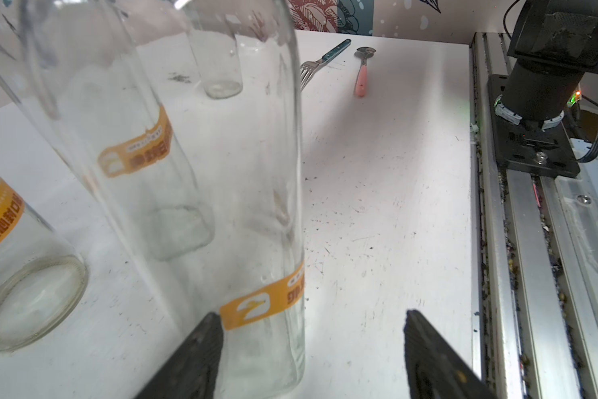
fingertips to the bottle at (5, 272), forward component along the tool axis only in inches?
2.3 inches.
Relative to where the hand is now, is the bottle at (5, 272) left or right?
Left.
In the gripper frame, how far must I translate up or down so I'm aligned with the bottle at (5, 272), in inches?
Down by 1.6 inches.
